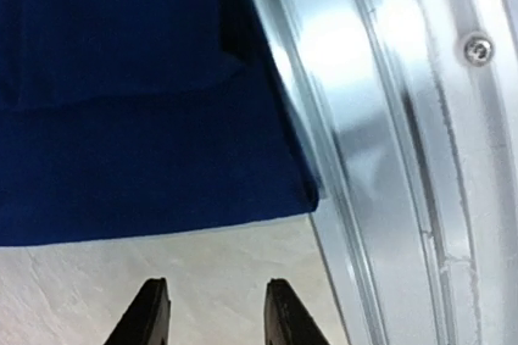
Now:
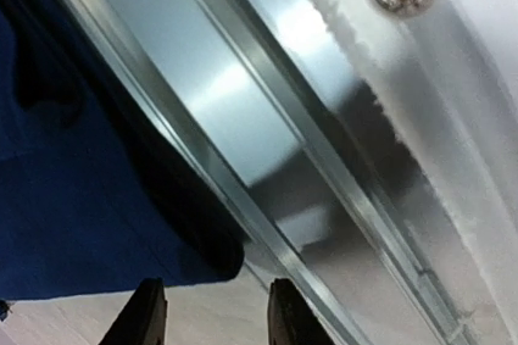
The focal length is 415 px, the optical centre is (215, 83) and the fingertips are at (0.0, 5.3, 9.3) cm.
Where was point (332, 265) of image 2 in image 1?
[371, 203]
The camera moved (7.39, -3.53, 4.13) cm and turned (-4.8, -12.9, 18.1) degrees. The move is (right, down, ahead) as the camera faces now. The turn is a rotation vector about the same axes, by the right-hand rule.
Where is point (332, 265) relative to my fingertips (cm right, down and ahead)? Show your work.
Same point in image 1: (371, 203)
Lens distortion: too large to triangulate
Estimated depth ≈ 9.1 cm
Right of the camera ≈ 2.8 cm
Down from the camera ≈ 4.4 cm
Offset = (right, down, depth) − fingertips = (2.8, 4.4, 9.1) − (0.0, 5.3, 9.3) = (2.8, -0.9, -0.2) cm
Would closing now pinch that exact spot? maybe
